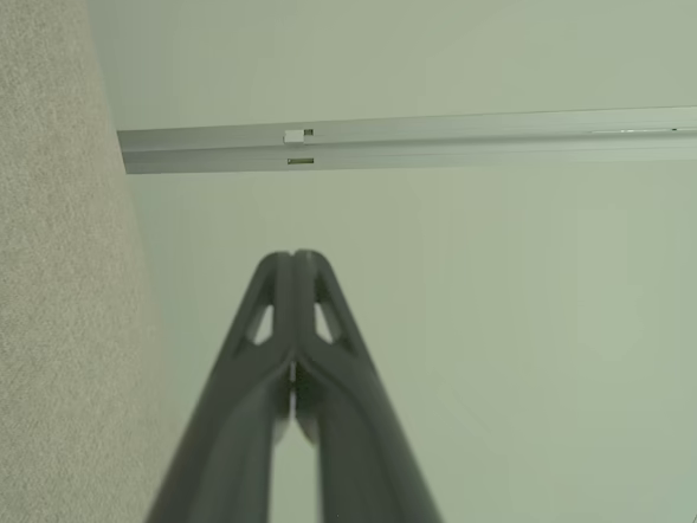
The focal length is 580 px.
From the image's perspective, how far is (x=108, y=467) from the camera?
0.337 meters

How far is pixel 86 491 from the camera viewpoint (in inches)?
12.00

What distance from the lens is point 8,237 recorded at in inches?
9.09

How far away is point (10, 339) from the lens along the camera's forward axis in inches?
9.04

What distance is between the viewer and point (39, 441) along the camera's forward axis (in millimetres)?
252

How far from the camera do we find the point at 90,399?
0.314 metres

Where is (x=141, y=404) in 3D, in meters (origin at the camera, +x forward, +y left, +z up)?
(0.406, 0.149, -0.105)

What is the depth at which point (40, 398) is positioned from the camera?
255 millimetres

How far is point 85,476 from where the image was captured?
0.991 feet

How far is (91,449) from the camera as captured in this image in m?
0.312
